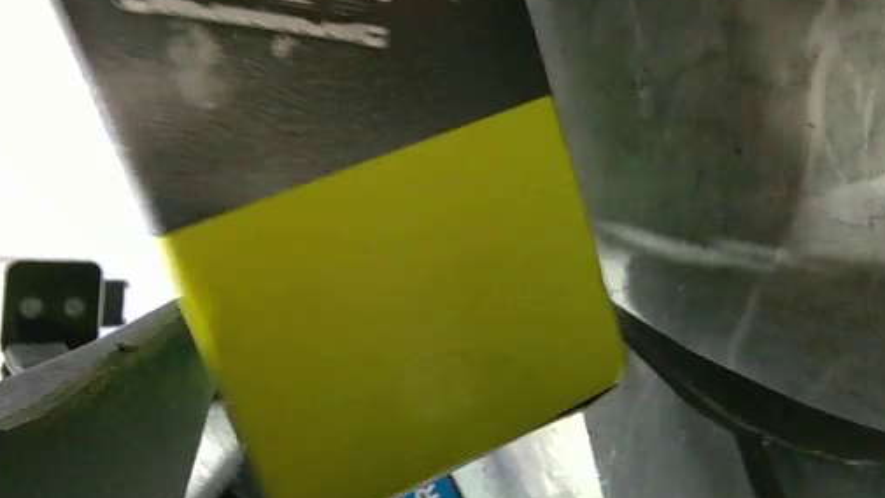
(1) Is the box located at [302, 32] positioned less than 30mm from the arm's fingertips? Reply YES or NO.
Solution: NO
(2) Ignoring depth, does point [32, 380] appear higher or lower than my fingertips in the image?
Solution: lower
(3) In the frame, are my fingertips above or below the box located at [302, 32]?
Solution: below
